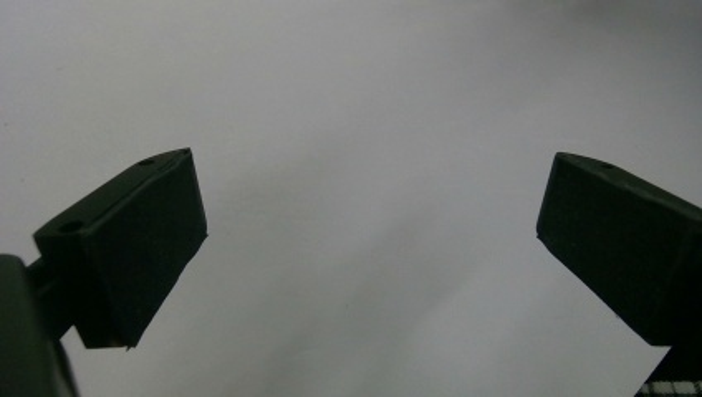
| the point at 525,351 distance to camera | 15.6cm |
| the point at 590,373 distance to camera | 15.2cm |
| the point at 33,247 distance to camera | 17.7cm |
